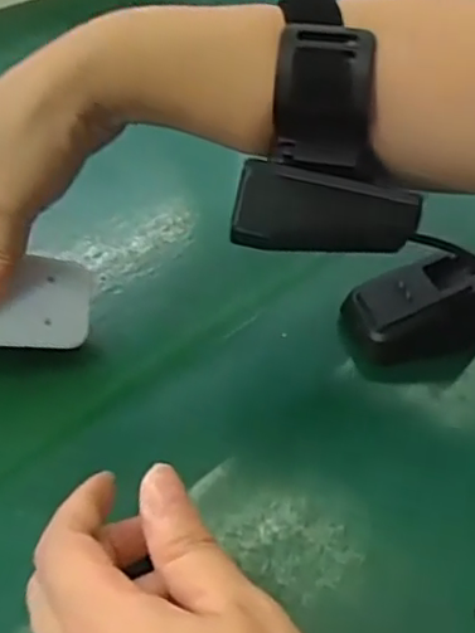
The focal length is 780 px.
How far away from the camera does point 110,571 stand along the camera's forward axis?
0.219 meters

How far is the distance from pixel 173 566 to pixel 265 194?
137 mm

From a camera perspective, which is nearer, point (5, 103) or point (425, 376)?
point (5, 103)

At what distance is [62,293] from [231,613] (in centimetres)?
18.5

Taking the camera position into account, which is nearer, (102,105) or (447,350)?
(102,105)

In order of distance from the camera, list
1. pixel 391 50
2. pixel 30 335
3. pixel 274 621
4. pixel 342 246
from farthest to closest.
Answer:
1. pixel 30 335
2. pixel 342 246
3. pixel 391 50
4. pixel 274 621

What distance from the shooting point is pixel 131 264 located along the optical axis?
15.96 inches

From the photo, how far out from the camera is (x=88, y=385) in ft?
1.222

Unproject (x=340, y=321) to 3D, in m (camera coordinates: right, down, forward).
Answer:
(0.050, 0.002, 0.377)

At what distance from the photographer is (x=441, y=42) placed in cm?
27.4

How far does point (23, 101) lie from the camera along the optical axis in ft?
0.959

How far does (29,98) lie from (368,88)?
12.7 cm

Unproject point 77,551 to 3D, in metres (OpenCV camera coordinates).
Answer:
(-0.045, 0.067, 0.226)

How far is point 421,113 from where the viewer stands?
0.928 ft

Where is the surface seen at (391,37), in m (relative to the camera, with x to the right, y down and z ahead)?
(0.056, -0.101, 0.275)

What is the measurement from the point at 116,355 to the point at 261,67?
0.522 feet

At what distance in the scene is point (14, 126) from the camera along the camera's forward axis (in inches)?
11.62

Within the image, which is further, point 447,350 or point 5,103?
point 447,350

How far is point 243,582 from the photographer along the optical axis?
0.223m

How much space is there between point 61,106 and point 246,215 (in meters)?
0.082

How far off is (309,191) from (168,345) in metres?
0.125

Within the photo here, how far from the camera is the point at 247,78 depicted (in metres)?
0.285

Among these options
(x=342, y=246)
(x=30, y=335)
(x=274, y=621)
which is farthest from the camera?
(x=30, y=335)
